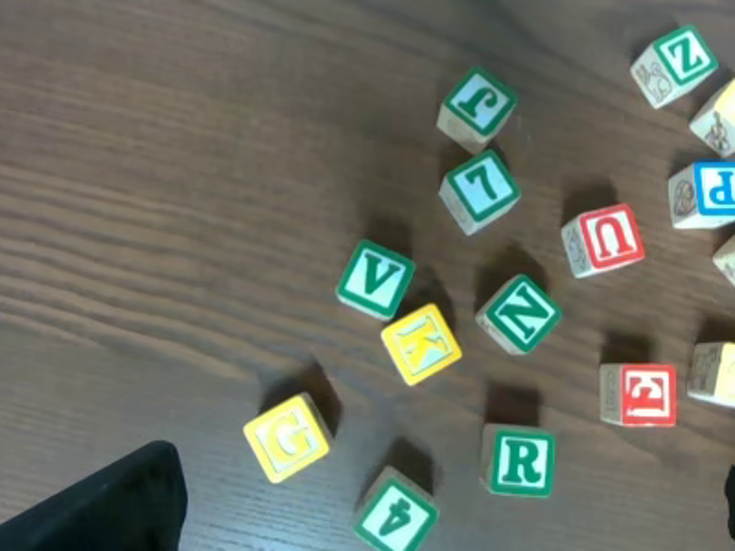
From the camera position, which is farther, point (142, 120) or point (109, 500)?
point (142, 120)

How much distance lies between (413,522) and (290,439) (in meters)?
0.068

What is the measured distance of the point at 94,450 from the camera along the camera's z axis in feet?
1.028

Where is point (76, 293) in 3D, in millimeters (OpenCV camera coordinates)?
(-145, 9, 325)

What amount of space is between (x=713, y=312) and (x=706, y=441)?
72mm

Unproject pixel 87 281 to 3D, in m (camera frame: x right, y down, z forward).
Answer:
(-0.140, 0.003, 0.326)

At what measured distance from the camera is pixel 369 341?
1.046 feet

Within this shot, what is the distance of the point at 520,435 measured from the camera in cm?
28.1

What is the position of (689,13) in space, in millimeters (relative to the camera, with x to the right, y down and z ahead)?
(201, -164, 345)

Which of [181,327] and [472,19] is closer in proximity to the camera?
[181,327]

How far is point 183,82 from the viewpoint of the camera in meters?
0.341

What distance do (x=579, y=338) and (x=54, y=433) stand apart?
0.887 ft

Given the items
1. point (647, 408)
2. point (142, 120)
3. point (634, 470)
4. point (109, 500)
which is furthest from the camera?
point (142, 120)

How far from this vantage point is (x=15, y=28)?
1.139ft

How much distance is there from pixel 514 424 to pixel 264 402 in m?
0.130

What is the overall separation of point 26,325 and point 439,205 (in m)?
0.217

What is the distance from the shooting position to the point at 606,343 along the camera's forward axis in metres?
0.316

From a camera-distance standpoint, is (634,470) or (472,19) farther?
(472,19)

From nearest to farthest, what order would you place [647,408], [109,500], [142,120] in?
[109,500], [647,408], [142,120]

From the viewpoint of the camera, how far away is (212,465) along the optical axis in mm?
311

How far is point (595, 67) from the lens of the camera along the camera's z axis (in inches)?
13.39

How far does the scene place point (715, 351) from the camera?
29.3 cm

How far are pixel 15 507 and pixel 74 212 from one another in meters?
0.145
